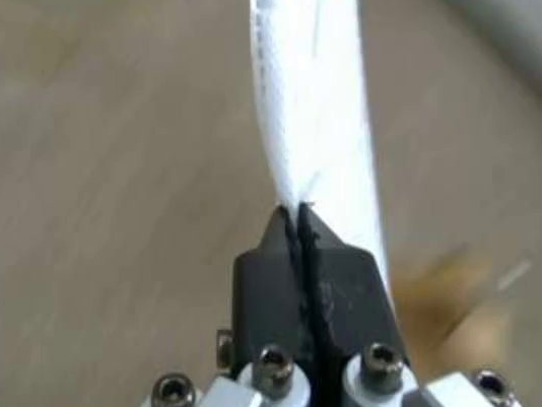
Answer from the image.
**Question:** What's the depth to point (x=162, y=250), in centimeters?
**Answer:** 41.3

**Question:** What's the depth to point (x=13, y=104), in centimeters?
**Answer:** 40.7

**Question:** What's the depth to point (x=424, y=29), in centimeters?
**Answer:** 130.8

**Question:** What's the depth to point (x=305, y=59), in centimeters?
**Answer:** 15.6

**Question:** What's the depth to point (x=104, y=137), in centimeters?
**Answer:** 44.7

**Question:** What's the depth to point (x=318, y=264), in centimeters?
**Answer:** 12.6

